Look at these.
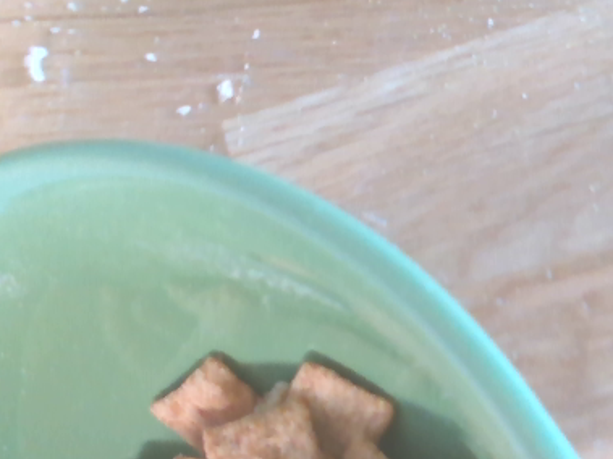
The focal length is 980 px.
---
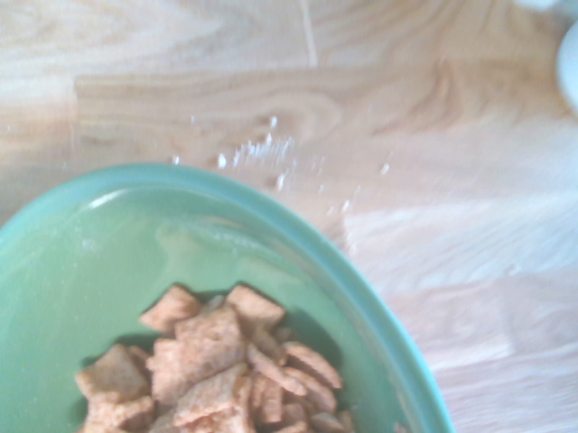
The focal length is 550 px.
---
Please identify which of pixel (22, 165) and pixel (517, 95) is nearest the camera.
Pixel (22, 165)

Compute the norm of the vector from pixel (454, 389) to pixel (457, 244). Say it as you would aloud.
Nine centimetres

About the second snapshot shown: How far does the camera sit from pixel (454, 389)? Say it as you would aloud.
Thirty-three centimetres

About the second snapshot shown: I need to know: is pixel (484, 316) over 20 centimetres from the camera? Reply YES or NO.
YES

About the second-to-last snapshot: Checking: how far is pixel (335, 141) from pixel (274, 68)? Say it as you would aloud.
Two centimetres

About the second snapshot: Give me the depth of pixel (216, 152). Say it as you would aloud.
Thirty-three centimetres

